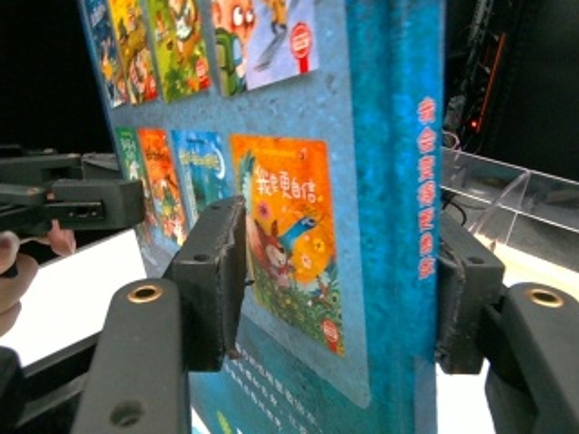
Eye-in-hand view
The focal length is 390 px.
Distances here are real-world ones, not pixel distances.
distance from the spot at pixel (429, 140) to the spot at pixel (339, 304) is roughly 41 mm
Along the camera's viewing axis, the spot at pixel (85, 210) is 190 mm out.
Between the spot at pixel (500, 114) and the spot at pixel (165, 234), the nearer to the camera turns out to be the spot at pixel (165, 234).
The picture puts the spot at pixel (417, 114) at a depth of 65 mm.
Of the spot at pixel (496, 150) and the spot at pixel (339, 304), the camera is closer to the spot at pixel (339, 304).
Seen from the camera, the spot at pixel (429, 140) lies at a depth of 67 mm.
